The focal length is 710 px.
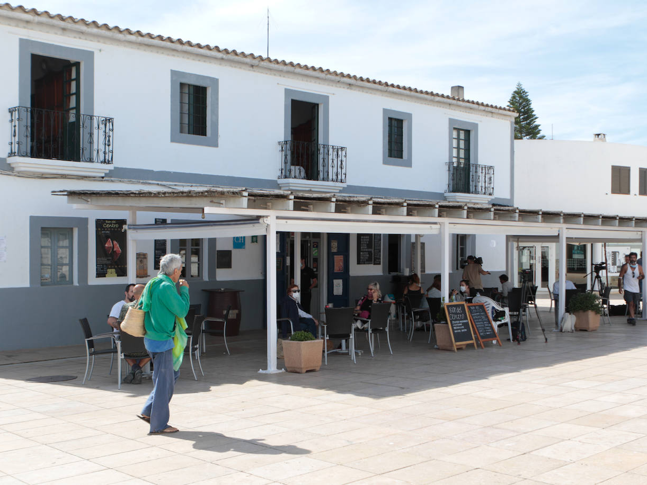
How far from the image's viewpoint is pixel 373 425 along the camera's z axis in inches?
251

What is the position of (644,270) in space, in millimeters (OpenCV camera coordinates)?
(7396, 654, 16253)

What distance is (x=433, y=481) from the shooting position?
15.6 ft

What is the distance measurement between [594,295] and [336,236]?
18.9 ft

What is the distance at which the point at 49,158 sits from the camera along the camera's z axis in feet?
40.6

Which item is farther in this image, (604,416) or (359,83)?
(359,83)

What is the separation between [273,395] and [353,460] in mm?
2727

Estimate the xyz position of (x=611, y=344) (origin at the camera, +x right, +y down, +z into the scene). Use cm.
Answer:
(493, 174, 1205)

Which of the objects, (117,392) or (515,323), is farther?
(515,323)

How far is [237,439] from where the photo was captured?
598 centimetres

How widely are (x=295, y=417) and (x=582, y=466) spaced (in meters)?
2.73

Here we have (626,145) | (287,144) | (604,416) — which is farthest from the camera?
(626,145)

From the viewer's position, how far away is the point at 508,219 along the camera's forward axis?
41.7ft

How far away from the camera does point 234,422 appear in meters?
6.61

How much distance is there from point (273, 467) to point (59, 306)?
7.94 meters

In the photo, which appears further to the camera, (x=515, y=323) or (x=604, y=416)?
(x=515, y=323)

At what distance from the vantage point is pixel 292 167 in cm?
1557

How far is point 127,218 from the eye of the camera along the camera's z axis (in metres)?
12.5

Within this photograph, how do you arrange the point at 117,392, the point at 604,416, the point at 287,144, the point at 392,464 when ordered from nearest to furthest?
1. the point at 392,464
2. the point at 604,416
3. the point at 117,392
4. the point at 287,144

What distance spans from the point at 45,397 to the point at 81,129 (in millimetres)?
5863

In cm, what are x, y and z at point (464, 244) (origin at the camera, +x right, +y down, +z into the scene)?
(396, 5, 1979)

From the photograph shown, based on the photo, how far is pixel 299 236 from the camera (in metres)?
14.4

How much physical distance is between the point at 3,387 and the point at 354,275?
31.9 feet
